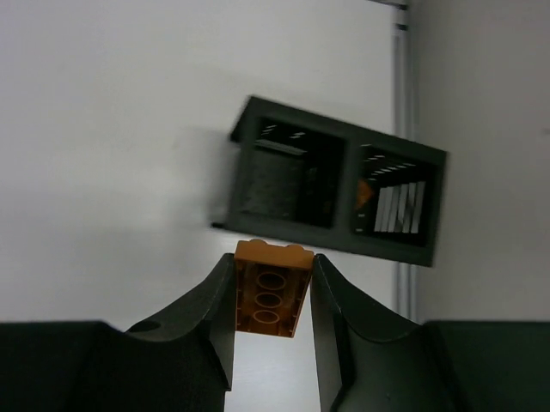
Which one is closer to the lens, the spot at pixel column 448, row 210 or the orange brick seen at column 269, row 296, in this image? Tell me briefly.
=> the orange brick seen at column 269, row 296
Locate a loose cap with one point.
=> The camera can't see the loose cap from here.
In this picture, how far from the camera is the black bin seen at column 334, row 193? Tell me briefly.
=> That's 28.9 cm.
